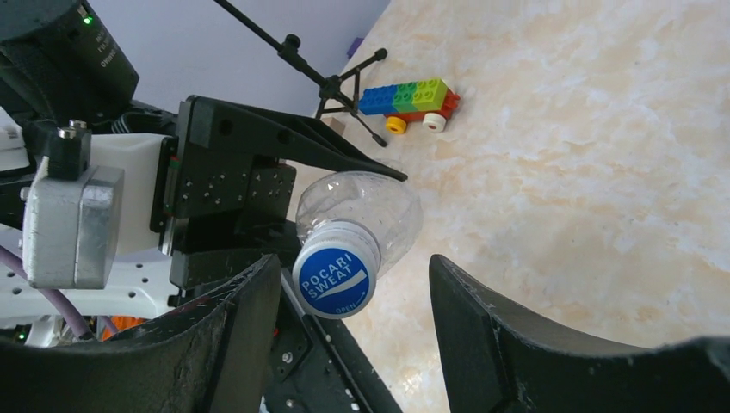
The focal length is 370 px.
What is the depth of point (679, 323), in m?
0.256
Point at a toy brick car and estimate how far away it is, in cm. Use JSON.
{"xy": [409, 102], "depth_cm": 45.8}
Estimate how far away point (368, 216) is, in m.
0.172
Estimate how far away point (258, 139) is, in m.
0.187
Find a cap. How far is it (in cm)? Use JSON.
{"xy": [336, 270], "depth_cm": 12.7}
